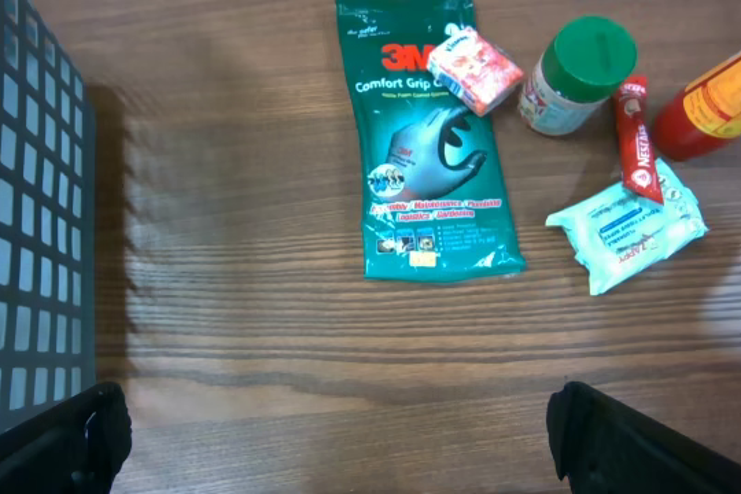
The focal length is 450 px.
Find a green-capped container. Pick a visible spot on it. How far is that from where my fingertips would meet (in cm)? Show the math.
Where the fingertips would meet: pixel (341, 405), depth ≈ 9.5 cm
Green-capped container: pixel (586, 63), depth ≈ 34.6 cm
Ahead = object depth - fingertip depth = 34.6 - 9.5 = 25.1 cm
Right of the fingertips ≈ 19.0 cm
Down from the fingertips ≈ -17.8 cm
Distance = √(ahead² + right² + down²) = √(25.1² + 19.0² + (-17.8)²) = 36.2 cm
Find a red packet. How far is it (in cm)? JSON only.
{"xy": [636, 146], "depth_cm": 38.1}
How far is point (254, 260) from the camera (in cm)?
39.8
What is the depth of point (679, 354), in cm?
37.3
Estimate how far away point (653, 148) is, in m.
0.421
